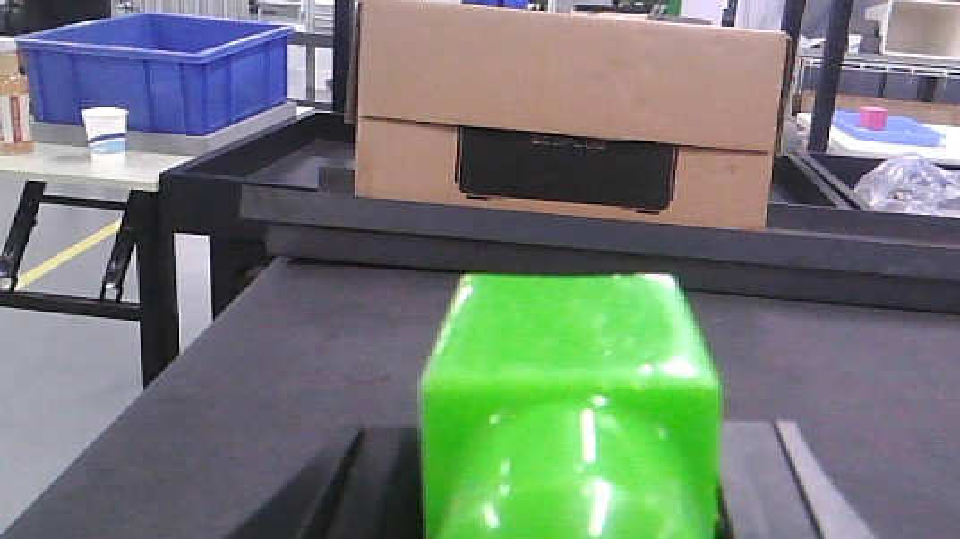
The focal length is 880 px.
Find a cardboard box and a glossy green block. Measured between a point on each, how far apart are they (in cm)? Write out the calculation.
Cardboard box: pixel (570, 110), depth ≈ 93.7 cm
Glossy green block: pixel (570, 468), depth ≈ 8.2 cm
Difference in the image plane ≈ 15.0 cm
Depth difference = 93.7 - 8.2 = 85.5 cm
Distance = √(difference in the image plane² + depth difference²) = √(15.0² + 85.5²) = 86.8 cm
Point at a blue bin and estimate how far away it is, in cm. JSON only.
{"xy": [153, 72], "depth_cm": 142.5}
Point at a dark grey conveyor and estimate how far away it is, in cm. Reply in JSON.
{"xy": [932, 414], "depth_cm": 75.2}
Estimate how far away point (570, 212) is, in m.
0.962
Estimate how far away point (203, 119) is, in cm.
145.6
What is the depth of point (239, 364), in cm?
73.9
